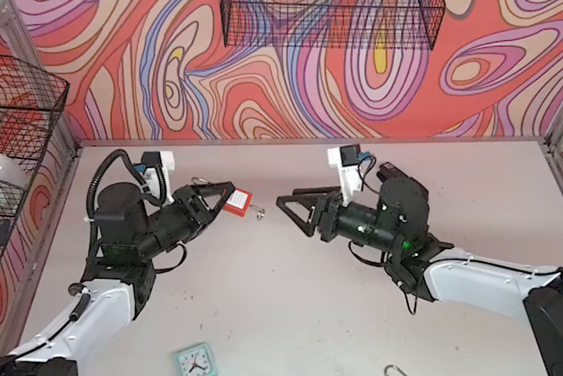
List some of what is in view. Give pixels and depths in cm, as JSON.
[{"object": "mint green alarm clock", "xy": [197, 370], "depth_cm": 85.6}]
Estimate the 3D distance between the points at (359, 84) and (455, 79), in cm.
22.2
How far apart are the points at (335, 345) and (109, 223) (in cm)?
47.5
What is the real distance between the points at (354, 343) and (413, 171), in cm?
45.6
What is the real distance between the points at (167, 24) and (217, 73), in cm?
15.3
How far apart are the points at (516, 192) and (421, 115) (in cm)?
28.4
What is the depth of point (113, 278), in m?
0.634
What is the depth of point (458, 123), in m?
1.264
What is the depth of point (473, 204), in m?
1.126
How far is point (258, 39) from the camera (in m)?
1.077
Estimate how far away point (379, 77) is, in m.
1.155
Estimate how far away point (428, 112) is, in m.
1.240
